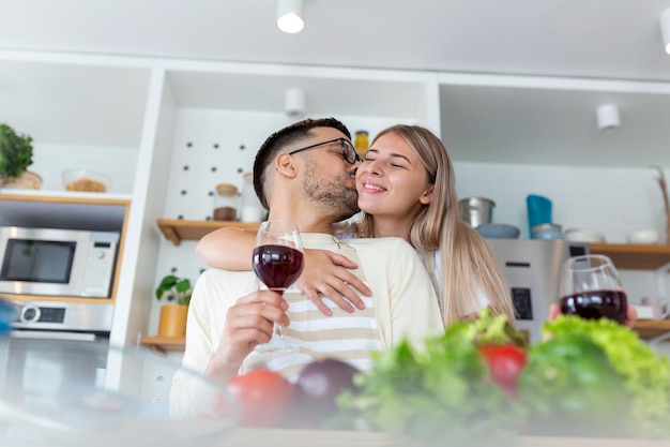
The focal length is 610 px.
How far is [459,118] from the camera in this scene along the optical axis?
3406mm

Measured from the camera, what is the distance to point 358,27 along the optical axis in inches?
109

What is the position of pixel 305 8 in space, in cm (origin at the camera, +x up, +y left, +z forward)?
(93, 13, 264)

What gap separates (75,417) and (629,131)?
3.61 m

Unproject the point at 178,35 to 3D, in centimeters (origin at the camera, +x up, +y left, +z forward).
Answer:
(89, 74, 291)

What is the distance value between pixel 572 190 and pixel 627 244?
660 mm

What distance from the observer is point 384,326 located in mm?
1298

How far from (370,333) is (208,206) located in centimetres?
217

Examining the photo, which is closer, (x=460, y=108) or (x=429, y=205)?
(x=429, y=205)

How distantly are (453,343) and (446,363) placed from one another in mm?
53

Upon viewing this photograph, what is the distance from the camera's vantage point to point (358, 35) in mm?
2850

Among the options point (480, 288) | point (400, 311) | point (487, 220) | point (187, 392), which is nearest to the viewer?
point (187, 392)

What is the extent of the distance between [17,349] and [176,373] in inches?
6.8

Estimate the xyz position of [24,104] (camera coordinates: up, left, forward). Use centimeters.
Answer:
(65, 170, 335)

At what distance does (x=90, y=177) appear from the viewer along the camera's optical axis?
302 centimetres

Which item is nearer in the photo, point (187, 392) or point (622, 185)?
point (187, 392)

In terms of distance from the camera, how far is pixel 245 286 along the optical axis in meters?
1.43

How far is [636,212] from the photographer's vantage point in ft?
12.2

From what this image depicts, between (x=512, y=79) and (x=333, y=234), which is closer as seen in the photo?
(x=333, y=234)

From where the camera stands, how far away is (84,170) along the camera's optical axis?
9.93 ft

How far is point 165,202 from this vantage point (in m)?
3.21

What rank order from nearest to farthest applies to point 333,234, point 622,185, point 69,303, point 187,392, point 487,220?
point 187,392 → point 333,234 → point 69,303 → point 487,220 → point 622,185

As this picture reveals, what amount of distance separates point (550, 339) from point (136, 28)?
2.78m
